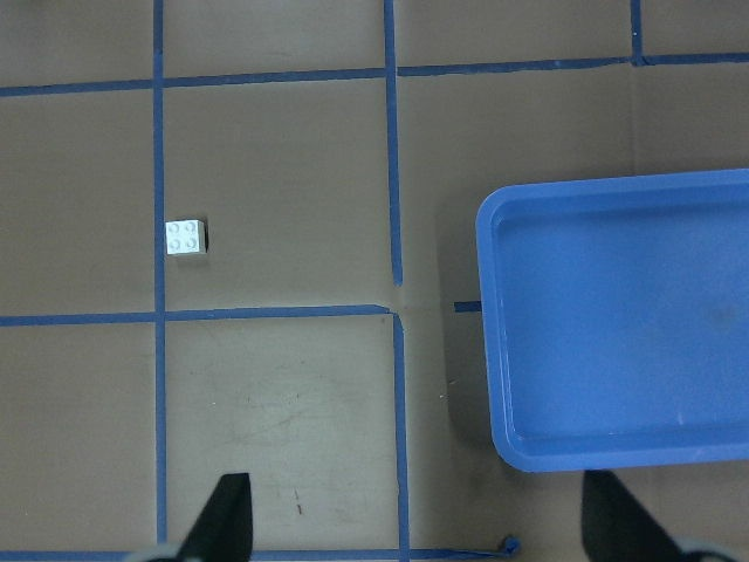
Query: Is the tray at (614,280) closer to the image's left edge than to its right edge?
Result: No.
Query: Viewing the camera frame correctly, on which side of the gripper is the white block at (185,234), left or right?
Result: Left.
